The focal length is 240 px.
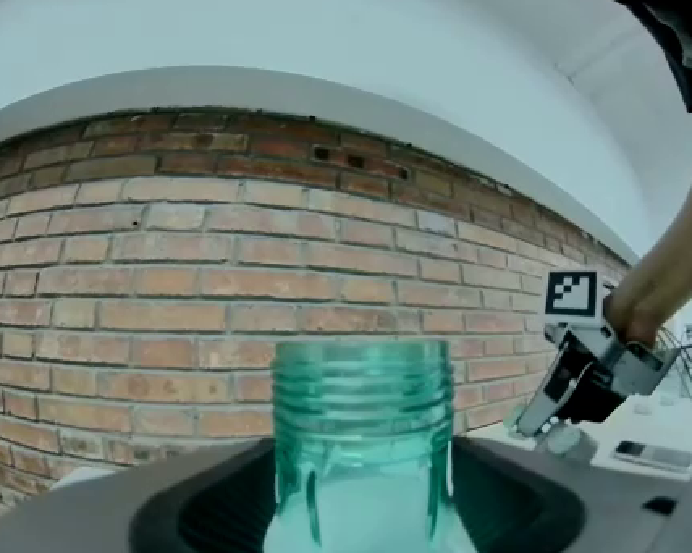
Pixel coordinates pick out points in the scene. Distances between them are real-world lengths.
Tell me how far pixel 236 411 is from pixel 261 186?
411 mm

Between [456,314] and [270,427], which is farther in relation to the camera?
[456,314]

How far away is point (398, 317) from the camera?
478 millimetres

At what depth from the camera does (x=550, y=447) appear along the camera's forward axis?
154mm

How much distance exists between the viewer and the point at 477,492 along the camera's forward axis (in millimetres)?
50

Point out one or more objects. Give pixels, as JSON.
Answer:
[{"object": "phone", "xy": [645, 455]}]

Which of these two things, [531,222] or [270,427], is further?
[531,222]

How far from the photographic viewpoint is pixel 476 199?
630 millimetres

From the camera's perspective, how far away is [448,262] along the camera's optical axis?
1.800ft

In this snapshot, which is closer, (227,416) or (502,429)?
(227,416)

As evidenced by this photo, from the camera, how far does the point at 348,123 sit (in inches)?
19.70

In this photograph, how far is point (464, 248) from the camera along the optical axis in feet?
1.887

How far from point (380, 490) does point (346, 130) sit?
65.0cm

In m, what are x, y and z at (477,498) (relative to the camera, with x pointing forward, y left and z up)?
(0.049, -0.040, -0.067)

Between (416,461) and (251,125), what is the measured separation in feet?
2.047

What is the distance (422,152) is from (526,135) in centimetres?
33.0

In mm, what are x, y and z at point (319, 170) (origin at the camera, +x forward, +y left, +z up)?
(510, 58, 224)

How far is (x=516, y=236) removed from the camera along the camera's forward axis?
65.3cm
